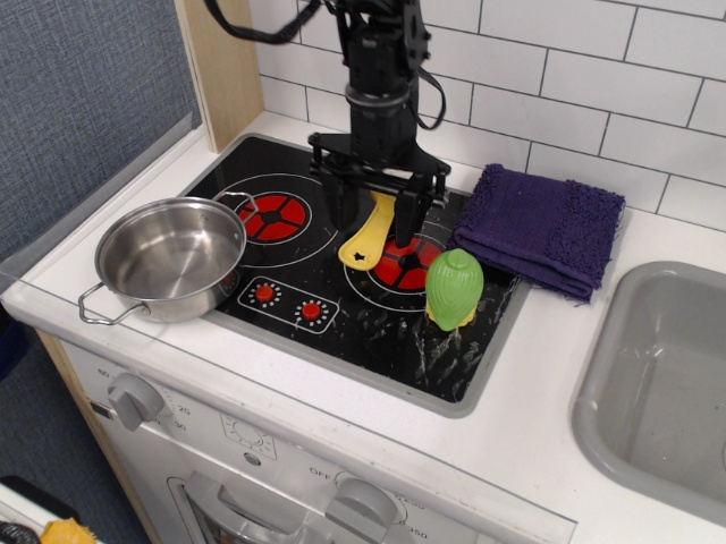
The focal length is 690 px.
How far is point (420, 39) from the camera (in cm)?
41.2
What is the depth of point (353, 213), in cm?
51.1
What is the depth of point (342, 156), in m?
0.474
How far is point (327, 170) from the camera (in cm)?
47.0
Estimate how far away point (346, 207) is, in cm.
49.7
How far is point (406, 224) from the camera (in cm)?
46.6
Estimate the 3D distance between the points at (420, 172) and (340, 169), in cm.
6.2
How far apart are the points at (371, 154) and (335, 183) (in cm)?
3.8
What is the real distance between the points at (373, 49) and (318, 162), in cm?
10.4
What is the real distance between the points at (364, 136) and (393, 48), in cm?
6.3
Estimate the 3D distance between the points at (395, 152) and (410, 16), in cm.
9.1
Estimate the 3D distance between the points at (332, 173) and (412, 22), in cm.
11.9
